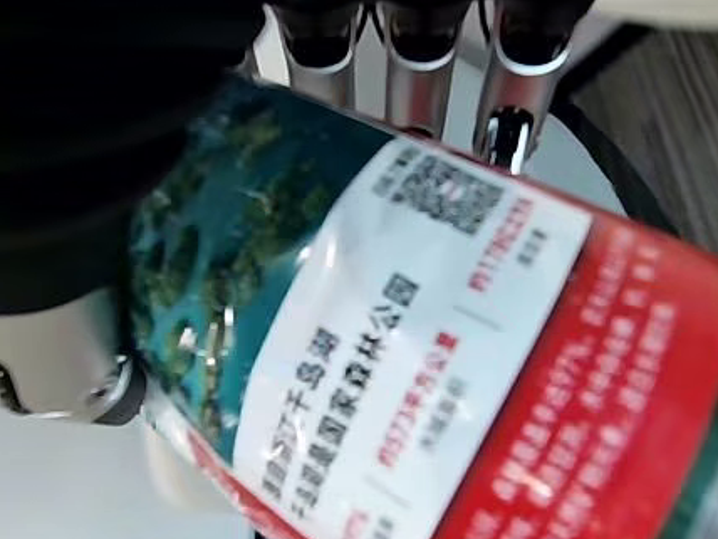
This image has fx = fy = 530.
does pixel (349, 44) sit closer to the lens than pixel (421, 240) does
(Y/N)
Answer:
N
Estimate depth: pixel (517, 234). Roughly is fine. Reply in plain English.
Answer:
Its depth is about 7 centimeters.
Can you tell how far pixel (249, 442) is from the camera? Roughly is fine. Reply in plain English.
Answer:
Depth: 8 centimeters.
